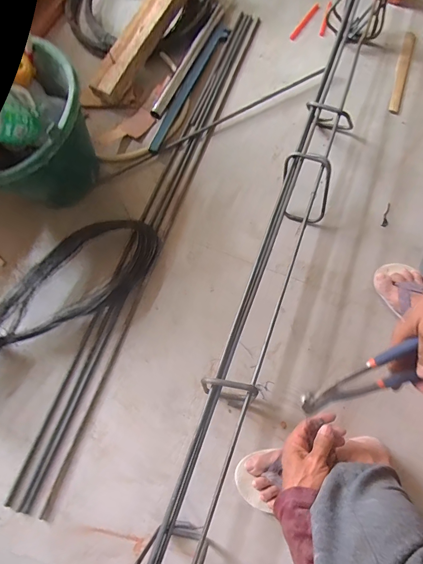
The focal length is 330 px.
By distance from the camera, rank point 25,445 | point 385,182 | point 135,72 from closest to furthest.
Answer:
point 25,445 < point 385,182 < point 135,72

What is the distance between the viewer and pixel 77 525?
1.777ft

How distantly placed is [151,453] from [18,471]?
22.7 centimetres

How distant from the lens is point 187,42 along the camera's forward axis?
0.862 m

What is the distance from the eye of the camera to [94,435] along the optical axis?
0.593 meters

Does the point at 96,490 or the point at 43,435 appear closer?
the point at 96,490

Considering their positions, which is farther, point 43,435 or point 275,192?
point 275,192

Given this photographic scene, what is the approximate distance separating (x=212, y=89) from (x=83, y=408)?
73.6 cm

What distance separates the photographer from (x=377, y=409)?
1.892 ft

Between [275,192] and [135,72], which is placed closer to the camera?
[275,192]

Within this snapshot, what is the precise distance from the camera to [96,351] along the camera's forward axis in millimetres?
644

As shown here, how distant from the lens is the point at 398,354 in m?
0.345

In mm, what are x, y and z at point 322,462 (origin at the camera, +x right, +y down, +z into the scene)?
(144, 234, 387)

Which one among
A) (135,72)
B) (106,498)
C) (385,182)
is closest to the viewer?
(106,498)

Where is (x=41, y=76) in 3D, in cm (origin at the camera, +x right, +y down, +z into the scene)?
(-29.3, -35.9, 69.6)

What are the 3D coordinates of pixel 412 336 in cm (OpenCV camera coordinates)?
(22.8, 6.4, 34.0)

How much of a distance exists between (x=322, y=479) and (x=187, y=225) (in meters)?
0.507

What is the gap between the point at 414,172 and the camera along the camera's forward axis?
667 millimetres

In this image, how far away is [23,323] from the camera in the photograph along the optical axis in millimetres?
671

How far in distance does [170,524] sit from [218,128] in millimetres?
737

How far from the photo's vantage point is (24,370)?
2.134 feet

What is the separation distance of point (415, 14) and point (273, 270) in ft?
2.399

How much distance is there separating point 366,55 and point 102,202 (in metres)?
0.682
